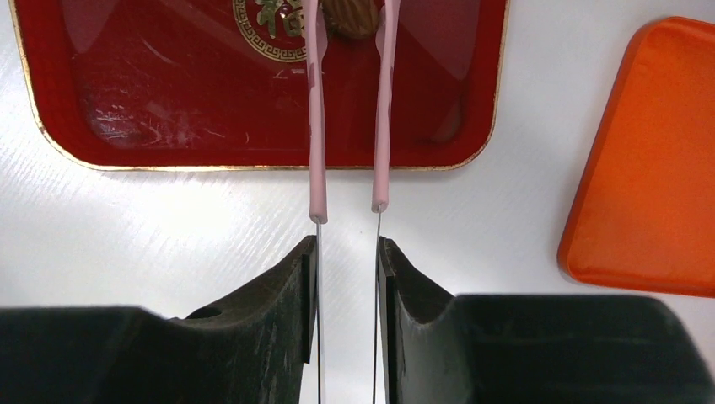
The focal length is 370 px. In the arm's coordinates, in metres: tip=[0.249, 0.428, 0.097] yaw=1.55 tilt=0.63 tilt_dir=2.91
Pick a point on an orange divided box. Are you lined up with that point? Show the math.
Orange divided box: pixel (639, 235)
Where the gripper would land, going straight down: (334, 195)
Gap right in the image ≈ 0.235 m
Gap up in the image ≈ -0.041 m
Image right, in the arm's axes = (cos(yaw), sin(yaw)) = (cos(1.55), sin(1.55)) = (0.021, 1.000)
Image up, in the arm's axes = (-sin(yaw), cos(yaw)) = (-1.000, 0.021)
Move = gap right * image right + gap up * image up = 0.235 * (0.021, 1.000) + (-0.041) * (-1.000, 0.021) = (0.046, 0.234) m
Goal = tip + move = (0.249, 0.428) + (0.046, 0.234) = (0.295, 0.662) m
Distance to move = sqrt(0.046^2 + 0.234^2) = 0.238 m
Lined up (within 0.02 m)? 0.238 >= 0.02, so no
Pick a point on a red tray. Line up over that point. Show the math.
Red tray: pixel (167, 84)
Where the gripper would land, going straight down: (334, 195)
Gap right in the image ≈ -0.090 m
Gap up in the image ≈ 0.066 m
Image right, in the arm's axes = (cos(yaw), sin(yaw)) = (cos(1.55), sin(1.55)) = (0.021, 1.000)
Image up, in the arm's axes = (-sin(yaw), cos(yaw)) = (-1.000, 0.021)
Move = gap right * image right + gap up * image up = -0.090 * (0.021, 1.000) + 0.066 * (-1.000, 0.021) = (-0.068, -0.089) m
Goal = tip + move = (0.249, 0.428) + (-0.068, -0.089) = (0.181, 0.339) m
Distance to move = sqrt((-0.068)^2 + (-0.089)^2) = 0.112 m
Lined up before the move (within 0.02 m)? 0.112 >= 0.02, so no
